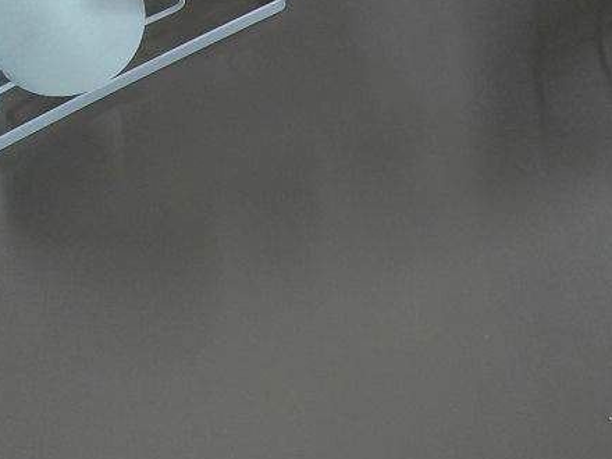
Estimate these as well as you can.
Q: The point at (244, 152) is how far from the camera?
1. 391mm 2. 745mm
A: 1
Q: What depth does the camera see the point at (214, 412) at?
1. 208mm 2. 374mm
A: 2
Q: What depth would a depth sensor at the camera report for the point at (579, 246)?
1. 262mm 2. 394mm
A: 2
Q: Depth of the point at (252, 43) from the viewer?
1. 561mm 2. 398mm
A: 2
Q: What's the depth of the point at (351, 249) in this frame?
1. 561mm 2. 387mm 3. 1177mm 4. 813mm
A: 2
